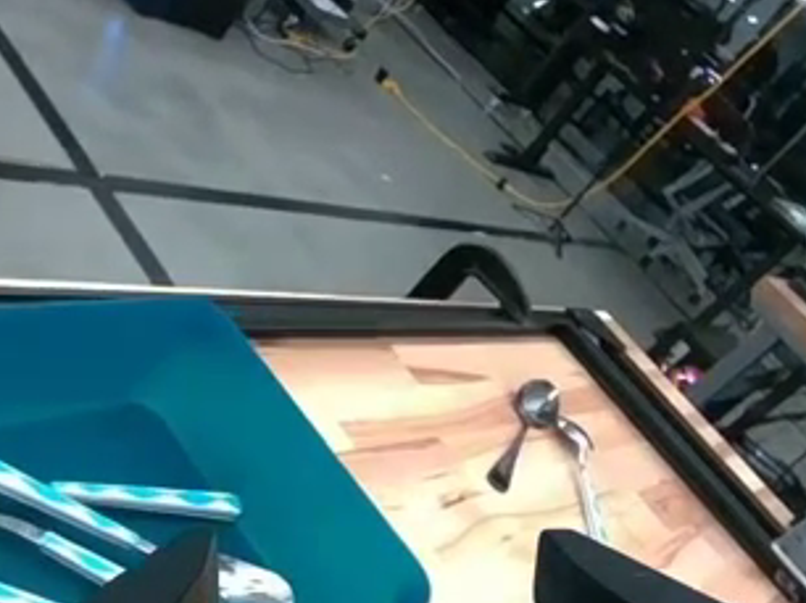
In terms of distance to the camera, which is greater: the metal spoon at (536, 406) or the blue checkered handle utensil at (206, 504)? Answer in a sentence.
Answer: Of the metal spoon at (536, 406) and the blue checkered handle utensil at (206, 504), the camera is farther from the metal spoon.
